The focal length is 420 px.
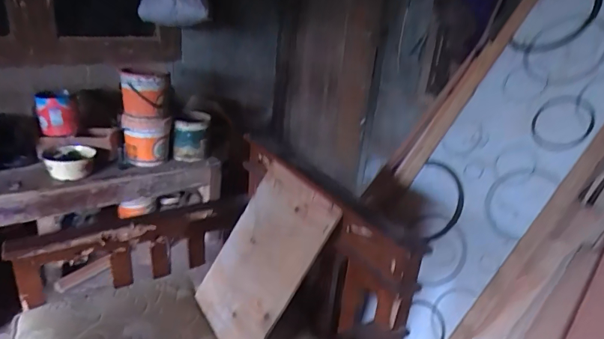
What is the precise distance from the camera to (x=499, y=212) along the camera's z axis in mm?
1006

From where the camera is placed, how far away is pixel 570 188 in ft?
3.052

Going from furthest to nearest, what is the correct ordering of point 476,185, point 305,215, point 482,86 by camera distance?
point 482,86
point 476,185
point 305,215

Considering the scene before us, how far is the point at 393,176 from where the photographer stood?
124.8 centimetres

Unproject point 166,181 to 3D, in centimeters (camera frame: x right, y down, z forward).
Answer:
(-55.0, 4.9, 171.7)

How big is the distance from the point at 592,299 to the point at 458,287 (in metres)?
0.276

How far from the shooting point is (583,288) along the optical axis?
94.0 centimetres

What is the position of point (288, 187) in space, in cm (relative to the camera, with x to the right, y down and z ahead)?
(-3.3, 4.4, 101.8)

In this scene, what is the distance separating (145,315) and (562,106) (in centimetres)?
113.0

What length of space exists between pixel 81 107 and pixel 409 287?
5.320 feet

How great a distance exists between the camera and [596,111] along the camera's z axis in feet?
3.109

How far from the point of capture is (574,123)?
96.7cm

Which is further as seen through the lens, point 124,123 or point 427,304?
point 124,123

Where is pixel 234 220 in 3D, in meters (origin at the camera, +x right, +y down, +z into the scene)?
(-0.182, 0.137, 1.131)

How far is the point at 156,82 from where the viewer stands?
155.7cm

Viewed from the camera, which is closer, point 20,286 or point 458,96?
point 20,286

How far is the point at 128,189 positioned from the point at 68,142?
0.920 feet

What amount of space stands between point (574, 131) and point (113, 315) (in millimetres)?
1185

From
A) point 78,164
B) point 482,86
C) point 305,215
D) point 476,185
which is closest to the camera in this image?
point 305,215

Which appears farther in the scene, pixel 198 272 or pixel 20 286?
pixel 198 272

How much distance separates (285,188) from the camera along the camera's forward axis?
1025 millimetres

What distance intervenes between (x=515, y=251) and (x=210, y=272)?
0.749m

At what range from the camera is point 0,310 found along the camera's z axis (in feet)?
4.612
